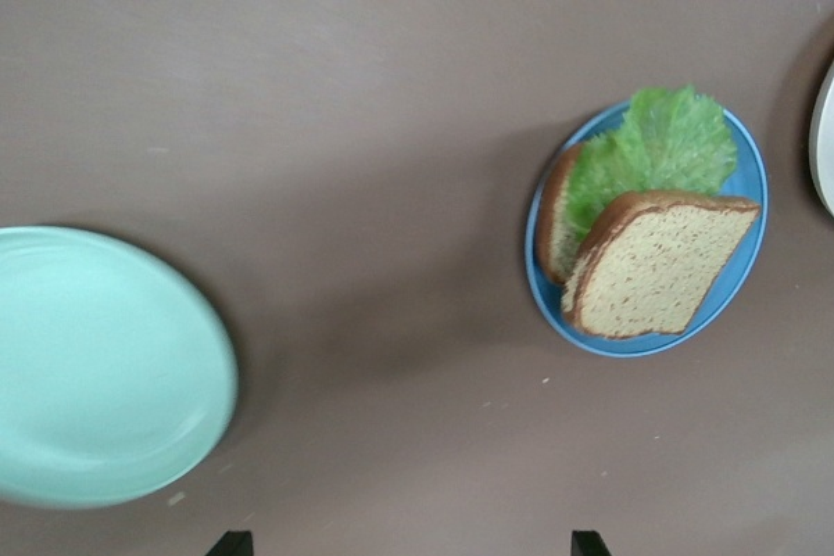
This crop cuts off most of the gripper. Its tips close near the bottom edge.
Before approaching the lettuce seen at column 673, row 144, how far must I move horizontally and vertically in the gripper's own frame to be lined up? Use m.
0.160 m right, 0.174 m up

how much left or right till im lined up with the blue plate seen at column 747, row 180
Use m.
0.242 m right

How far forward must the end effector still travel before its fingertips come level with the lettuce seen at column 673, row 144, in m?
approximately 0.207 m

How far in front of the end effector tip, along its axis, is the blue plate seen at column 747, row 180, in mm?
approximately 266 mm

